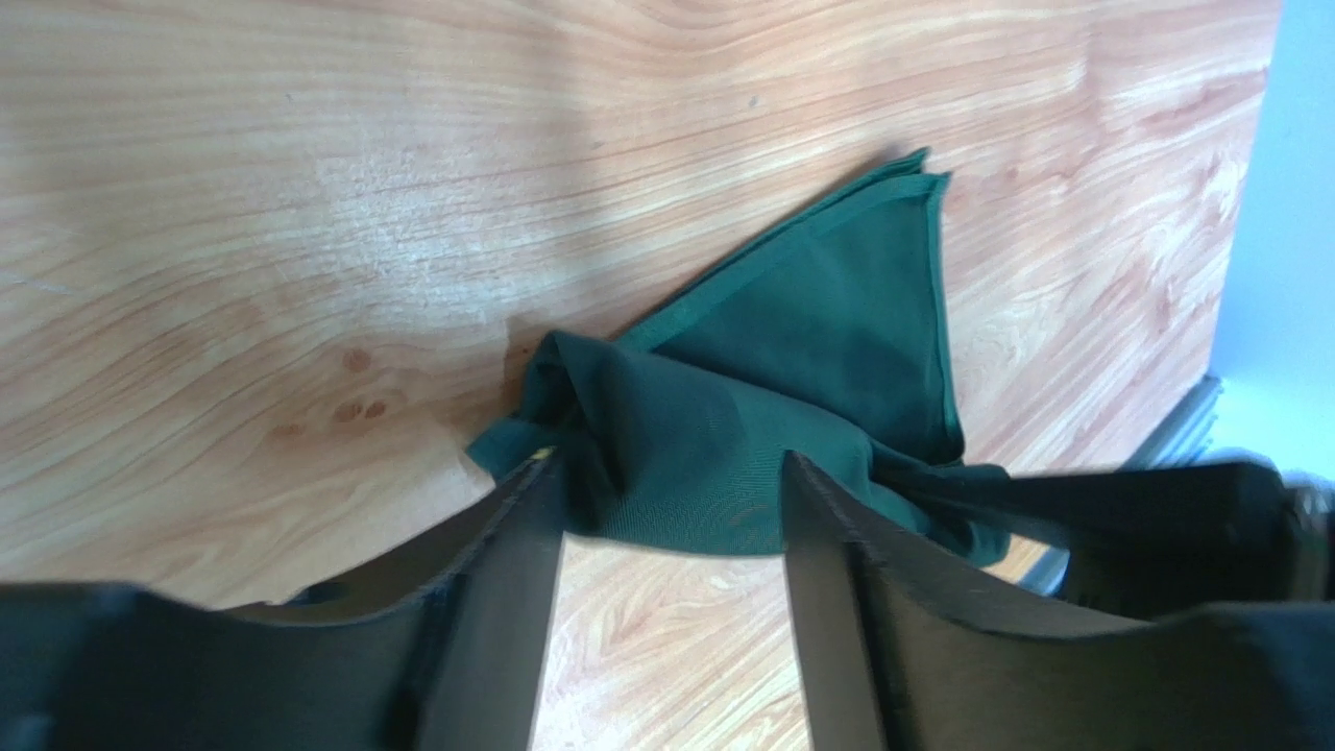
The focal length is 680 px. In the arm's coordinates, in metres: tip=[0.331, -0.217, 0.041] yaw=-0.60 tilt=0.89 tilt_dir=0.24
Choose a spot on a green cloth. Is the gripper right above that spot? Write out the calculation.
Green cloth: at (790, 358)
Going straight down, the gripper lands at: (613, 440)
Gap right in the image ≈ 0.077 m
Gap up in the image ≈ 0.008 m
Image right, in the arm's axes = (cos(yaw), sin(yaw)) = (cos(-0.60), sin(-0.60)) = (0.825, -0.565)
Image up, in the arm's axes = (-sin(yaw), cos(yaw)) = (0.565, 0.825)
Move = gap right × image right + gap up × image up = 0.077 × (0.825, -0.565) + 0.008 × (0.565, 0.825) = (0.068, -0.037) m
Target = tip + move = (0.331, -0.217) + (0.068, -0.037) = (0.399, -0.254) m
Distance to move = √(0.068² + (-0.037)²) = 0.077 m
Lined up (within 0.02 m)? 0.077 ≥ 0.02, so no
